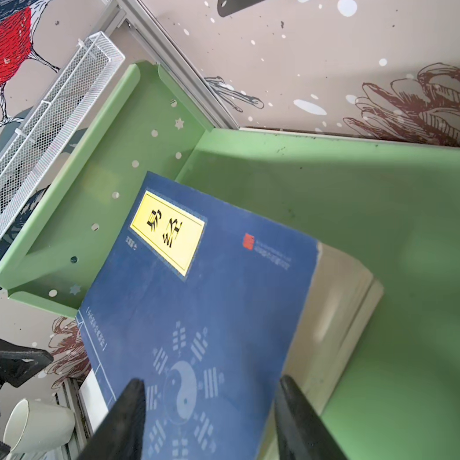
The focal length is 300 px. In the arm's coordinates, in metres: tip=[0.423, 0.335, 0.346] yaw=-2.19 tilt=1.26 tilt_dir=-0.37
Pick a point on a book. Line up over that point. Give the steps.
Book: at (221, 302)
Where the gripper would land: (240, 402)
Gap right in the picture ≈ -0.003 m
Gap up in the picture ≈ 0.036 m
Picture right, in the arm's axes = (cos(yaw), sin(yaw)) = (cos(-2.19), sin(-2.19)) = (-0.580, -0.814)
Picture up, in the arm's axes = (-sin(yaw), cos(yaw)) = (0.814, -0.580)
Move = gap right · picture right + gap up · picture up = -0.003 · (-0.580, -0.814) + 0.036 · (0.814, -0.580) = (0.031, -0.018) m
Goal = tip + move = (0.423, 0.335) + (0.031, -0.018) = (0.454, 0.317) m
Distance to move = √(0.031² + (-0.018)²) = 0.036 m
Lined up before the move (within 0.02 m)? 0.036 ≥ 0.02, so no
